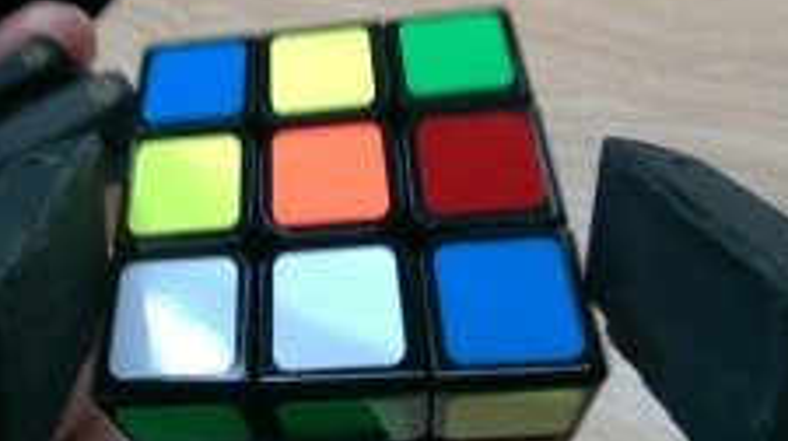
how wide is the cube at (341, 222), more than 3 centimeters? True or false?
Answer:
True.
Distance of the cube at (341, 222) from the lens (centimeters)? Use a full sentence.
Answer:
In camera coordinates, the cube at (341, 222) has a depth of 10.2 centimeters.
